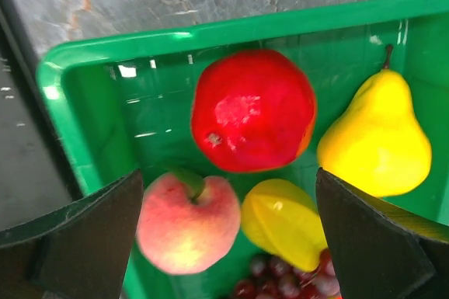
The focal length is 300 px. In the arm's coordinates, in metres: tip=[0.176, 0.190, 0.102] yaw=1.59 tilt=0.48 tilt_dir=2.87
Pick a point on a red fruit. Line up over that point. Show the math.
Red fruit: at (255, 105)
Spot straight below the gripper: (223, 161)
Gap right in the image ≈ 0.017 m
Gap up in the image ≈ 0.032 m
Image right, in the arm's axes = (cos(yaw), sin(yaw)) = (cos(1.59), sin(1.59)) = (-0.019, 1.000)
Image up, in the arm's axes = (-sin(yaw), cos(yaw)) = (-1.000, -0.019)
Move = gap right × image right + gap up × image up = 0.017 × (-0.019, 1.000) + 0.032 × (-1.000, -0.019) = (-0.032, 0.016) m
Target = tip + move = (0.176, 0.190) + (-0.032, 0.016) = (0.144, 0.206) m
Length of the move = √((-0.032)² + 0.016²) = 0.036 m
Lined up to begin with (within 0.02 m)? 0.036 ≥ 0.02, so no
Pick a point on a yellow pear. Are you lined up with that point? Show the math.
Yellow pear: at (376, 147)
Spot straight below the gripper: (223, 161)
Gap right in the image ≈ 0.098 m
Gap up in the image ≈ -0.004 m
Image right, in the arm's axes = (cos(yaw), sin(yaw)) = (cos(1.59), sin(1.59)) = (-0.019, 1.000)
Image up, in the arm's axes = (-sin(yaw), cos(yaw)) = (-1.000, -0.019)
Move = gap right × image right + gap up × image up = 0.098 × (-0.019, 1.000) + (-0.004) × (-1.000, -0.019) = (0.002, 0.098) m
Target = tip + move = (0.176, 0.190) + (0.002, 0.098) = (0.178, 0.288) m
Length of the move = √(0.002² + 0.098²) = 0.098 m
Lined up (within 0.02 m)? 0.098 ≥ 0.02, so no
